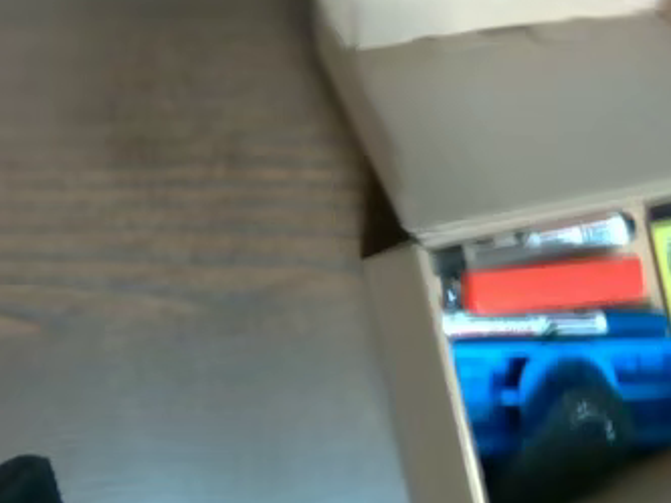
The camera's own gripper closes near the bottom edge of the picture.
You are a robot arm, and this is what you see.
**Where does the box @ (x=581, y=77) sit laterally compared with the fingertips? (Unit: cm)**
Close to 10.4 cm to the right.

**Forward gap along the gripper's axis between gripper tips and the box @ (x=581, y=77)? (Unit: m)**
I'd say 0.256 m.

